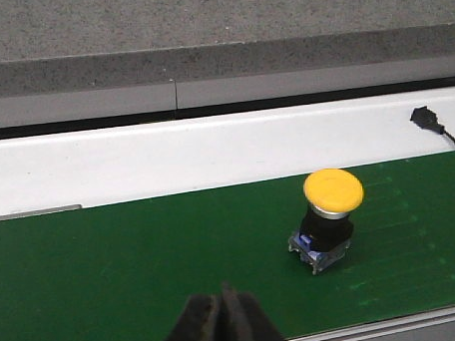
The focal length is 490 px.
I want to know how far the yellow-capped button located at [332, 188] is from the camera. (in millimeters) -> 315 millimeters.
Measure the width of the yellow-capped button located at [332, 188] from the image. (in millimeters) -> 37 millimeters.
